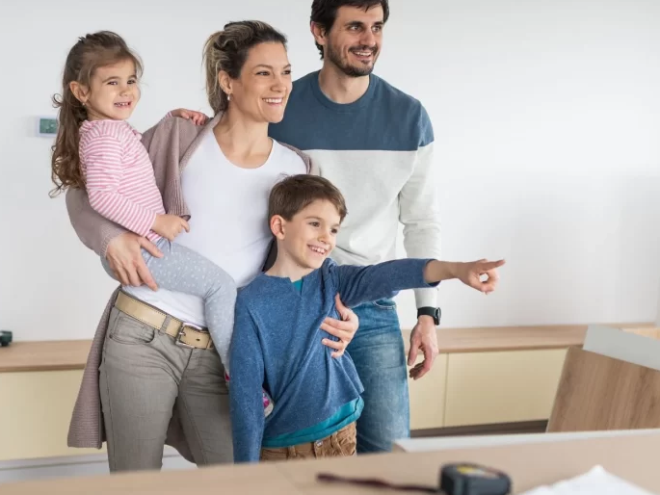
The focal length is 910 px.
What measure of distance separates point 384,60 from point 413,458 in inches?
116

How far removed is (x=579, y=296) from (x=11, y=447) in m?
2.71

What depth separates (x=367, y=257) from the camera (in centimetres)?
236

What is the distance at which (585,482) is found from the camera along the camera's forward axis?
43.6 inches

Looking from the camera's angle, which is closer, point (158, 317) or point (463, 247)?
point (158, 317)

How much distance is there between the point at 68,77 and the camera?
6.99ft

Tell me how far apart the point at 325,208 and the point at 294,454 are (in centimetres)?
56

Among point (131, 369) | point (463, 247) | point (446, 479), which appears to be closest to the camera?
point (446, 479)

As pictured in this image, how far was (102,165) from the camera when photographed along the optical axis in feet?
6.65

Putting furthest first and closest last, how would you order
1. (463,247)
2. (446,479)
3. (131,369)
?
1. (463,247)
2. (131,369)
3. (446,479)

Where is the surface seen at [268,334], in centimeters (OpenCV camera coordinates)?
(-14, 20, 206)

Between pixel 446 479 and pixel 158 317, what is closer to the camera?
pixel 446 479

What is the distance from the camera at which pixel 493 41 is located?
13.6ft

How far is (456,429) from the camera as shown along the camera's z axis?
13.4ft

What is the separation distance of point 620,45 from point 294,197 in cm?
296

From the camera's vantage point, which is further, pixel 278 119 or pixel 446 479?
pixel 278 119

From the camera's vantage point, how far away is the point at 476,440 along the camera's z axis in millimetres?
1363

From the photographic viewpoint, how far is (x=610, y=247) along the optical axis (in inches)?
177

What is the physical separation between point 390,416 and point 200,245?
0.67 metres

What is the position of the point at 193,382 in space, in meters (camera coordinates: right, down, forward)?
(-0.31, 0.31, 2.09)

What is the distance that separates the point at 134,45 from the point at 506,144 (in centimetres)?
175

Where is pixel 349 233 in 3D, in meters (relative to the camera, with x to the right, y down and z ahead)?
(0.05, -0.04, 2.35)

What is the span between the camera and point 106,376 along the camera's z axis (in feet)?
6.81
